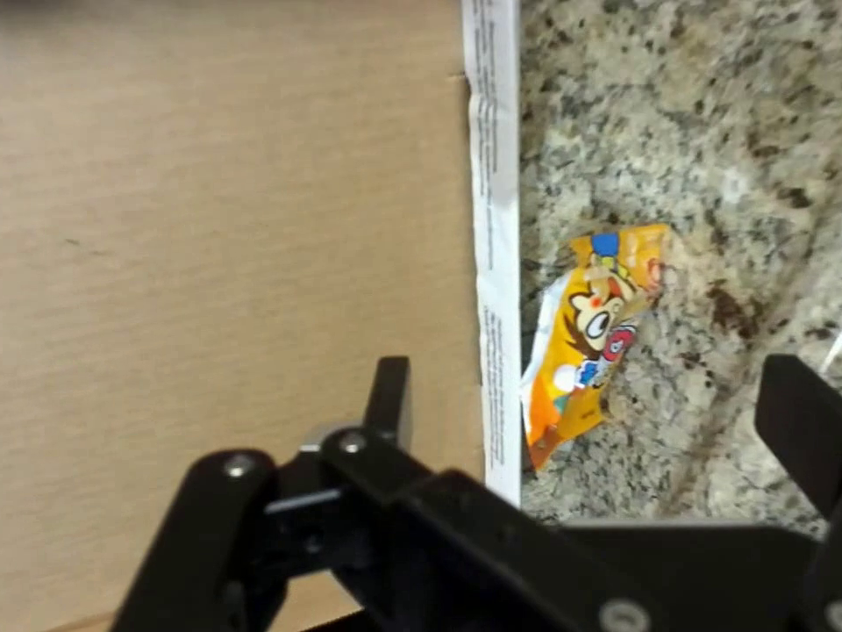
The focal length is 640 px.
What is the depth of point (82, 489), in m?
0.275
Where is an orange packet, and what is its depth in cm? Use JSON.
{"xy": [592, 338], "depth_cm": 29.3}
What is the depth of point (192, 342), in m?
0.259
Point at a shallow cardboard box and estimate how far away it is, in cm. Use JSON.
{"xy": [255, 234], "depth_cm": 24.6}
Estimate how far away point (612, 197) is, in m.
0.295
